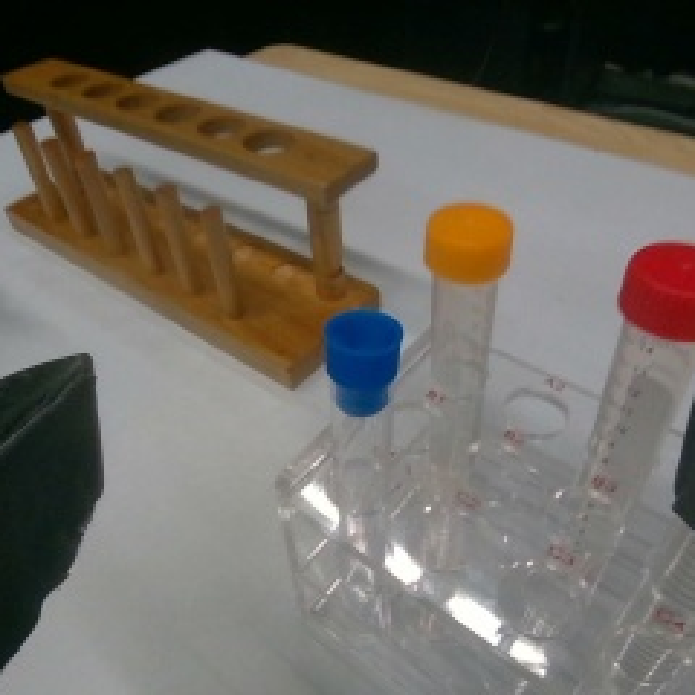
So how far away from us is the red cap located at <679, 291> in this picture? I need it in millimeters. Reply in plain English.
Approximately 119 mm.
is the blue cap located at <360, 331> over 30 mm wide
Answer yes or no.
no
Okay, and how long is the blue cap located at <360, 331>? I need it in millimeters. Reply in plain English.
around 22 mm
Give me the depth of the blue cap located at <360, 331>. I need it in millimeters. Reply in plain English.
The blue cap located at <360, 331> sits about 132 mm away.
